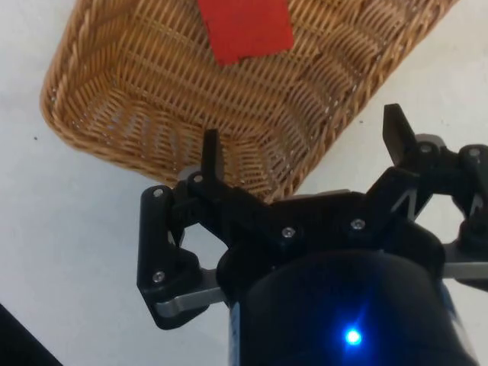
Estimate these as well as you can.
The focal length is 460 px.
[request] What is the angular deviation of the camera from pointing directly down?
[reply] 38°
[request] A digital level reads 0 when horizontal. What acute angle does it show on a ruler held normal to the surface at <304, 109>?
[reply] 28°
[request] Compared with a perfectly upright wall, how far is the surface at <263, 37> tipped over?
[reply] 90°
